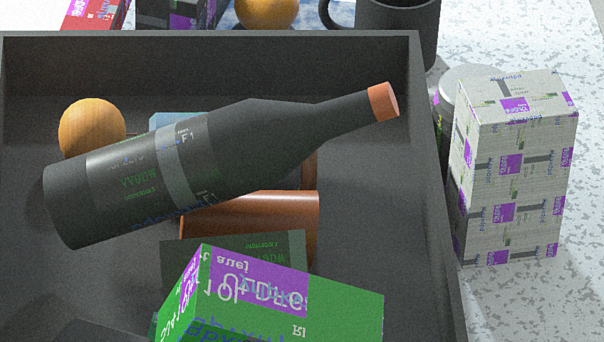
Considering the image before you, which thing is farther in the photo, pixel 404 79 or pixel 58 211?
pixel 404 79

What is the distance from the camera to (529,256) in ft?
6.32

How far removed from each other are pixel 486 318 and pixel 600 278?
0.12m

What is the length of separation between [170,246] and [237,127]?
114 mm

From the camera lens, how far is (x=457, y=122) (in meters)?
1.87

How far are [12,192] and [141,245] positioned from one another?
0.451ft

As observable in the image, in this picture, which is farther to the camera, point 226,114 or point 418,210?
point 418,210

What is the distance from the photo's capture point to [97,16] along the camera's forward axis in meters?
2.12

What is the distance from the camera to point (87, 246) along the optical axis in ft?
6.07

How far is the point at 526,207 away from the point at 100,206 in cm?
37.1

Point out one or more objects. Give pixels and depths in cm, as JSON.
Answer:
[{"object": "box", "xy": [509, 167], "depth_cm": 184.9}]

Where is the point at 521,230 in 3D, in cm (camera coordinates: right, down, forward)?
(19.2, 5.2, 190.2)

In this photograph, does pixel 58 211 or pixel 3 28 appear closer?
pixel 58 211

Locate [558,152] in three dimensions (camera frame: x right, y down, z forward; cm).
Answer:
(21.9, -1.6, 185.1)

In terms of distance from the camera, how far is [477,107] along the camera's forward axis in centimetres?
182.6

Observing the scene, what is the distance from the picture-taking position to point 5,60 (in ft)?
6.70

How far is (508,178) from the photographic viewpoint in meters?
1.86

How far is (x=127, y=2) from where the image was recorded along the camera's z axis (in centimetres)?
217.4
